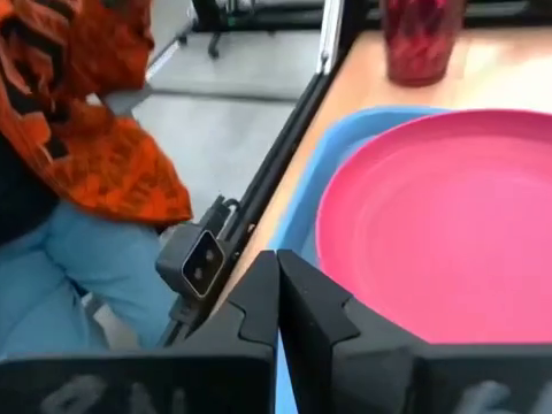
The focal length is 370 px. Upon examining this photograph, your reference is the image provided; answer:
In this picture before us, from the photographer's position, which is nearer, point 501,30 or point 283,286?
point 283,286

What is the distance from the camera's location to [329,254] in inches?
11.03

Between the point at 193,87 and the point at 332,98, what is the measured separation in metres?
1.790

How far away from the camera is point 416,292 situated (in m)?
0.275

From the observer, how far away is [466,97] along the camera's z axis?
0.418m

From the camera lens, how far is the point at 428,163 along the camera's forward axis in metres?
0.342

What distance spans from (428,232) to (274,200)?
0.465 ft

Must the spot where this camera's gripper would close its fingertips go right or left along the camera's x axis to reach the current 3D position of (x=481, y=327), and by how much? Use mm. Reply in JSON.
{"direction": "right", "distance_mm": 131}

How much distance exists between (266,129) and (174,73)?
3.115 ft

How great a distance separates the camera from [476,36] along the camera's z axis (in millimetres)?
495

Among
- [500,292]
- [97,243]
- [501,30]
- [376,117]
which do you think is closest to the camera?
[500,292]

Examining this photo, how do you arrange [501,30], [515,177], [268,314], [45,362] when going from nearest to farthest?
[45,362] < [268,314] < [515,177] < [501,30]

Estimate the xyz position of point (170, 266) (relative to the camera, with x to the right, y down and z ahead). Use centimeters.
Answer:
(-7.7, 4.3, 26.7)

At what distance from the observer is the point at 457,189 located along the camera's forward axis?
32.6 cm

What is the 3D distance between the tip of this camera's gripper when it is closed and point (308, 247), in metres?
0.209

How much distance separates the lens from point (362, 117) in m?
0.392

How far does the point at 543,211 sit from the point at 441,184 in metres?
0.074

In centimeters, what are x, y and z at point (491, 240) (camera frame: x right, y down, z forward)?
(16.1, 2.5, 29.1)

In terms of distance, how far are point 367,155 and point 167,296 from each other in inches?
18.89

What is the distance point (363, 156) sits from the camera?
0.336 metres

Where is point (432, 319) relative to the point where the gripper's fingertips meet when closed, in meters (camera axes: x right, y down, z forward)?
(0.104, 0.057, 0.151)

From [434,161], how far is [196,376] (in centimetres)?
34.8

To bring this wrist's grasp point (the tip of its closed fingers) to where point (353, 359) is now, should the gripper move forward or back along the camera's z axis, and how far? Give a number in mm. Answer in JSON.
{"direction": "back", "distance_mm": 55}

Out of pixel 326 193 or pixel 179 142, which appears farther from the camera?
pixel 179 142

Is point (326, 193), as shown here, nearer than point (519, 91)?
Yes

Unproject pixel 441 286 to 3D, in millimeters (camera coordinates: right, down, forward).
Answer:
(117, 57, 275)

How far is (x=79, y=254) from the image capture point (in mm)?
667
